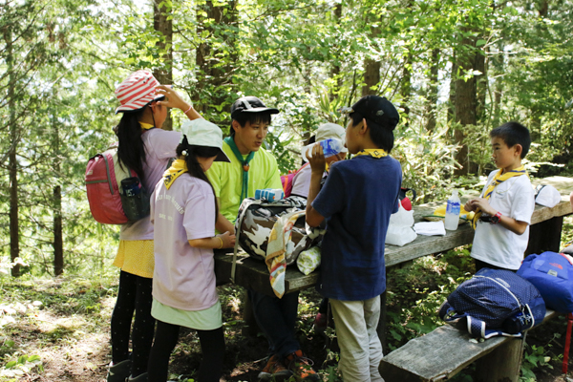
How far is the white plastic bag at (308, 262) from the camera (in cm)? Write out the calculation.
Edges: (308, 248), (308, 274)
Real span ≈ 13.8 cm
Span in the image = 274 − 248 = 26 px
Focal length ≈ 410 px
Depth = focal length × real span / span in the image = 410 × 13.8 / 26 = 217.6 cm
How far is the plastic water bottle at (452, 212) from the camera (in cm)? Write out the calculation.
Edges: (455, 189), (450, 230)
Real span ≈ 33.7 cm
Span in the image = √((455 − 450)² + (230 − 189)²) = 41 px
Depth = focal length × real span / span in the image = 410 × 33.7 / 41 = 337.0 cm
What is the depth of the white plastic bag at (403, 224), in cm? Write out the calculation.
Edges: (399, 203), (399, 246)
Real span ≈ 30.4 cm
Span in the image = 246 − 203 = 43 px
Depth = focal length × real span / span in the image = 410 × 30.4 / 43 = 289.9 cm
